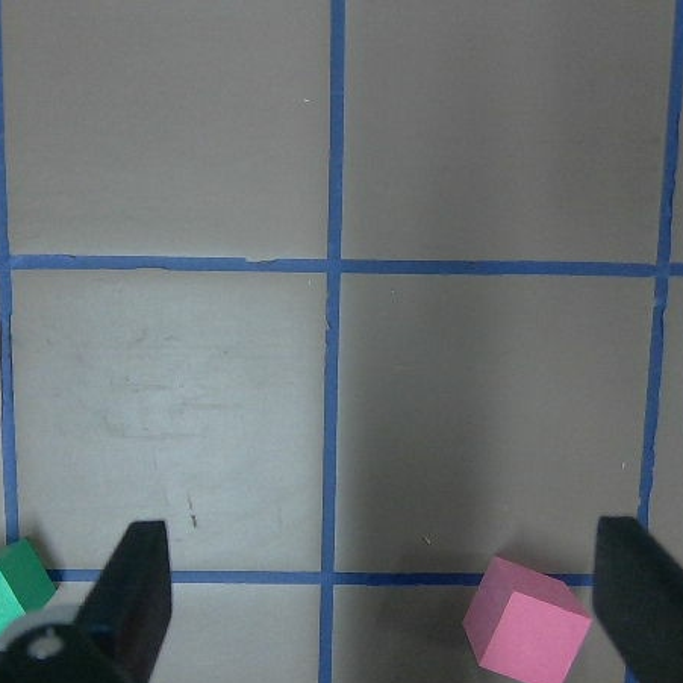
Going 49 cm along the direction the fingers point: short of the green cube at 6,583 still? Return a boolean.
False

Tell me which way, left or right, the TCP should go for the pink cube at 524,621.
Right

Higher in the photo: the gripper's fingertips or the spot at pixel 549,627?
The gripper's fingertips

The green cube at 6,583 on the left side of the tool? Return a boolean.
True

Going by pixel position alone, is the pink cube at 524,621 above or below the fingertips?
Below

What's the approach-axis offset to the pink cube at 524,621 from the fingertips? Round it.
11 in

